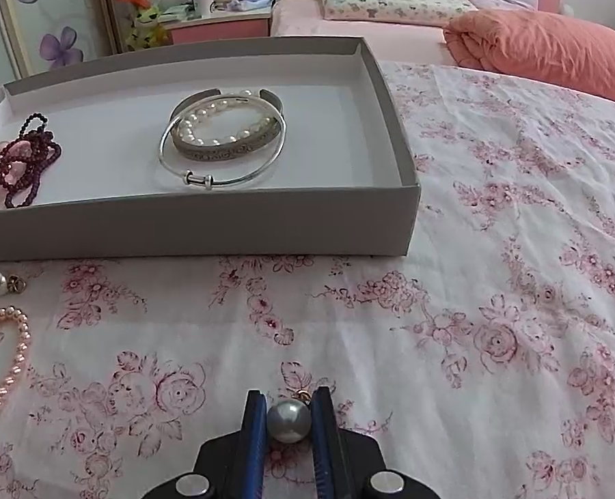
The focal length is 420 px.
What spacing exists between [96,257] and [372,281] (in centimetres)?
12.1

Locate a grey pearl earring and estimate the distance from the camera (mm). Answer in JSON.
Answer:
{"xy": [288, 420], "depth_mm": 115}

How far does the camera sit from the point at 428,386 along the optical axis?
0.430ft

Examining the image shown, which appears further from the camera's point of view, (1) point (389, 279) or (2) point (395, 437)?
(1) point (389, 279)

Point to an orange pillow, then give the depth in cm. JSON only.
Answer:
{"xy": [564, 53], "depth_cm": 87.2}

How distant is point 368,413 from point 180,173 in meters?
0.15

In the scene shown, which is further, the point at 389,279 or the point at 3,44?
the point at 3,44

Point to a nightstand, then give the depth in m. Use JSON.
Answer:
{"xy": [215, 26], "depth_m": 1.675}

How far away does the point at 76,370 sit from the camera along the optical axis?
0.14 m

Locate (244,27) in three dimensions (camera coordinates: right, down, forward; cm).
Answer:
(-26.7, -99.9, 168.5)

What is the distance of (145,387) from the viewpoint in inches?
5.17

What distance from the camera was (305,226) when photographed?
6.30 inches

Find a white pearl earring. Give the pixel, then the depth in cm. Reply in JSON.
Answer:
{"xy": [0, 282], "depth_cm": 15.7}

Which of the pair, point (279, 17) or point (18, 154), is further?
point (279, 17)

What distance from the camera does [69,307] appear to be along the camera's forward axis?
0.16 meters

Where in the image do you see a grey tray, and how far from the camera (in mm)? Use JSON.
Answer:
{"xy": [154, 237], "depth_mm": 165}

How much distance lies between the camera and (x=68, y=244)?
0.546 feet

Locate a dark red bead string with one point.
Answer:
(24,162)

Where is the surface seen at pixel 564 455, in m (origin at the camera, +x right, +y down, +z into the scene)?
(0.087, 0.065, 0.109)

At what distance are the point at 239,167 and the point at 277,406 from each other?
0.14m

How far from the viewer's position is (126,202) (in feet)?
0.49

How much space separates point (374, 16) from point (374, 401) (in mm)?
1721

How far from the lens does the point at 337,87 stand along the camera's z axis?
0.30 m
